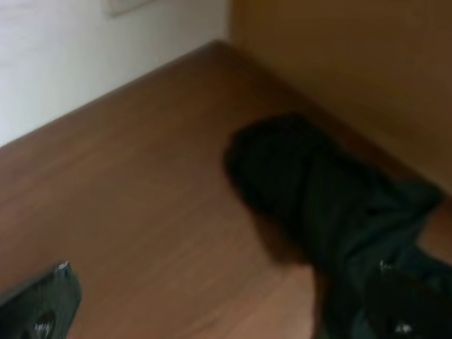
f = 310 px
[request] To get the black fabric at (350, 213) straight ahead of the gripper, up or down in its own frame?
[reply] down
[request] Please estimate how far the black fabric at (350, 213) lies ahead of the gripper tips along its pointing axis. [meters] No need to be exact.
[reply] ~0.24 m
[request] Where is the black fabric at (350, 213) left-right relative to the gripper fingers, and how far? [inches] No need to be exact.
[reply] right: 6 in
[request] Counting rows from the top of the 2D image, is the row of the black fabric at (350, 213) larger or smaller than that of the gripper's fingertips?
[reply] smaller
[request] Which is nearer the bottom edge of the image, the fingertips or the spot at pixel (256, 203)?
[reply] the fingertips
